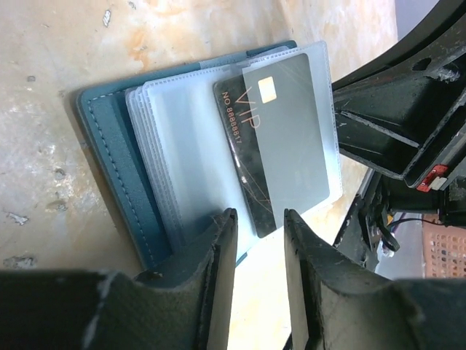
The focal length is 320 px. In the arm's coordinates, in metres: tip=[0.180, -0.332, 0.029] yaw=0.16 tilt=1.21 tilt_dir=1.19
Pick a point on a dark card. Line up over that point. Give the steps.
Dark card: at (265, 98)
Where the gripper would land: (223, 214)
Gap right in the image ≈ 0.001 m
Gap up in the image ≈ 0.057 m
Image right, in the arm's axes = (cos(yaw), sin(yaw)) = (cos(0.16), sin(0.16)) = (0.987, 0.159)
Image up, in the arm's axes = (-sin(yaw), cos(yaw)) = (-0.159, 0.987)
Move = gap right × image right + gap up × image up = 0.001 × (0.987, 0.159) + 0.057 × (-0.159, 0.987) = (-0.008, 0.056) m
New position = tip + move = (0.180, -0.332) + (-0.008, 0.056) = (0.172, -0.276) m
Length of the move = √((-0.008)² + 0.056²) = 0.057 m
Already lined up (within 0.02 m)? 0.057 ≥ 0.02, so no
